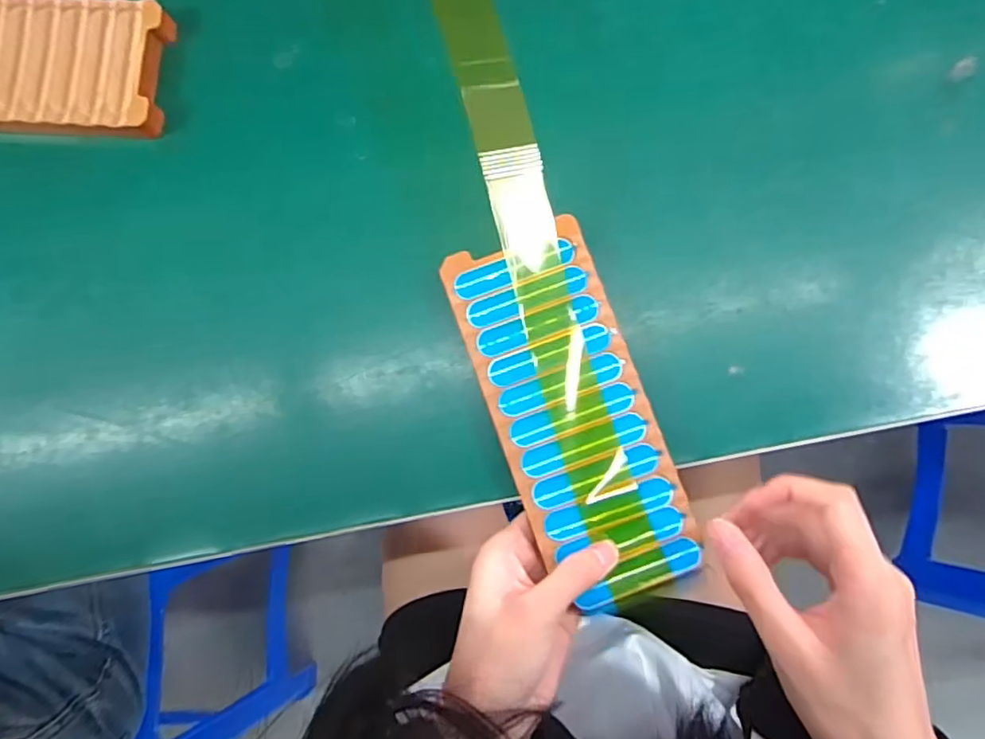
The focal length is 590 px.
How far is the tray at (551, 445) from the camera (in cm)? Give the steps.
Endpoints: (498, 252), (626, 599)
True span ~ 17.9 cm
Span in pixels = sqrt((626 - 498)**2 + (599 - 252)**2) = 370 px
Depth = focal length * true span / span in pixels = 590 * 17.9 / 370 = 28.5 cm
